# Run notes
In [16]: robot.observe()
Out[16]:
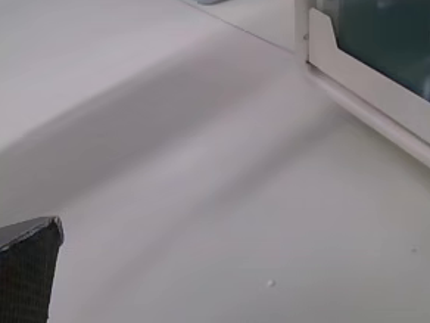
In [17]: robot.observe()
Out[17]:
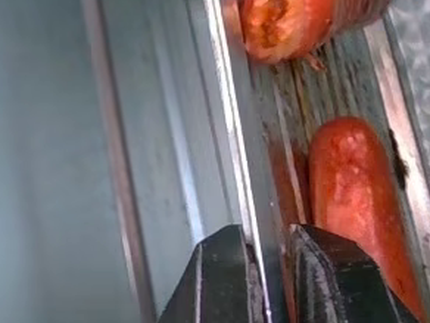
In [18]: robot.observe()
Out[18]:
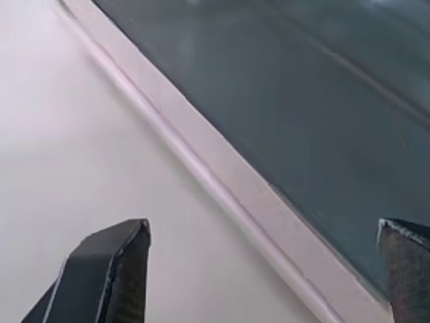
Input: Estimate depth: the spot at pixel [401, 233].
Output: 9.7 centimetres
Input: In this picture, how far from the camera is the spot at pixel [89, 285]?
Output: 7.2 centimetres
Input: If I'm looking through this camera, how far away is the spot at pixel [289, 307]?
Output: 20.3 centimetres
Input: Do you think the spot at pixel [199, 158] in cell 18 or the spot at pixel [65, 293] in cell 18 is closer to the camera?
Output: The spot at pixel [65, 293] in cell 18
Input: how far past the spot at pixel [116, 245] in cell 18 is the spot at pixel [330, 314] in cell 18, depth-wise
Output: 9.9 centimetres
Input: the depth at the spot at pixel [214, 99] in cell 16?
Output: 35.0 centimetres
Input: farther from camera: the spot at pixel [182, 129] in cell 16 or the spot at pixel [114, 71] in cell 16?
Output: The spot at pixel [114, 71] in cell 16
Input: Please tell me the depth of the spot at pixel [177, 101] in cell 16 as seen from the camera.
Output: 35.4 centimetres
